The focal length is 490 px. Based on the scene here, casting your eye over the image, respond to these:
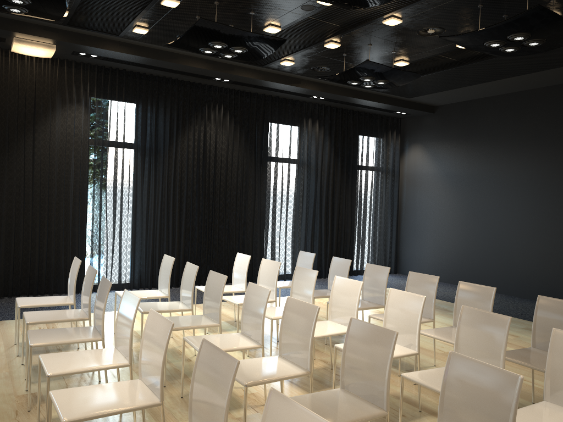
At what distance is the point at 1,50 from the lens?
6.68 m

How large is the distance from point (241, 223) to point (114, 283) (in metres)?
2.35

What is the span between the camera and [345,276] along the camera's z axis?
5.81 m

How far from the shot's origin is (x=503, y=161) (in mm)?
8939

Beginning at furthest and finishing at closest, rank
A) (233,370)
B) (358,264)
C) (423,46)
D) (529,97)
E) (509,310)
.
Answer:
1. (358,264)
2. (529,97)
3. (509,310)
4. (423,46)
5. (233,370)

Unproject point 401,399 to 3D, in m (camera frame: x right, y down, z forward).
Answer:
(0.76, 1.20, 3.10)

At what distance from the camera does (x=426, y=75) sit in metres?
7.89

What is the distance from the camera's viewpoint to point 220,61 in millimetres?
7611

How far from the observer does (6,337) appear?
16.6 ft

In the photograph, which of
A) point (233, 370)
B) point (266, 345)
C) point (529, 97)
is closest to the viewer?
point (233, 370)

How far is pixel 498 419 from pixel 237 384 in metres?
2.47

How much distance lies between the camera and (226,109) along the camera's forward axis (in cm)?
853

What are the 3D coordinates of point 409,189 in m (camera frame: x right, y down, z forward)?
(2.84, -0.47, 10.84)

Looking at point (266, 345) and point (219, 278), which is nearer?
point (219, 278)

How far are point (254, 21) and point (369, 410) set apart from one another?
4.74 meters

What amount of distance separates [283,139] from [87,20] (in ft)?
13.5

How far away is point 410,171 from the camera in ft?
35.5

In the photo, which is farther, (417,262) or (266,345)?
(417,262)

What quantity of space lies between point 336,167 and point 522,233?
3.63m

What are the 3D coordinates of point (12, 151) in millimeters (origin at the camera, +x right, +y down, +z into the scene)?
(-3789, -834, 6879)

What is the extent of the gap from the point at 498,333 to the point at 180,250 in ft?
19.4

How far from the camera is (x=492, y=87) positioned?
8.53 meters
